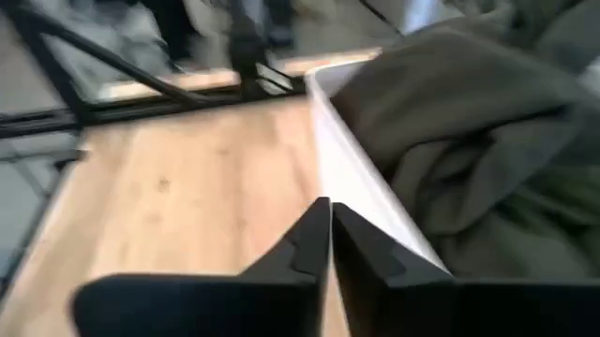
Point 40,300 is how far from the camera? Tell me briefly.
Maybe 38.9 cm.
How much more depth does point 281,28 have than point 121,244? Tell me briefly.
The gap is 209.3 cm.
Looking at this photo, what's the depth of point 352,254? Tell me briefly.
7.3 cm, roughly.
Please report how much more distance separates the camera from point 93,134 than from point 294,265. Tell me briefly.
Around 57.9 cm, I think.
